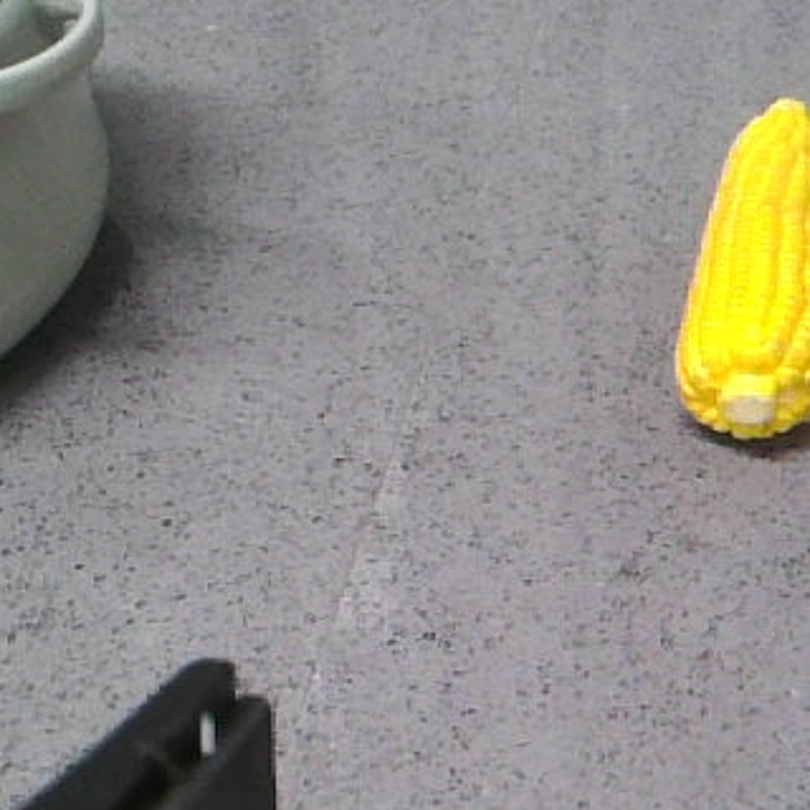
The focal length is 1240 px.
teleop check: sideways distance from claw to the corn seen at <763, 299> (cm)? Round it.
I'd say 6 cm right.
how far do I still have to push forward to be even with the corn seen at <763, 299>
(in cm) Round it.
29 cm along the approach axis.
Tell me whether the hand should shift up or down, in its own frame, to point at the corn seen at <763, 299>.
It's down.
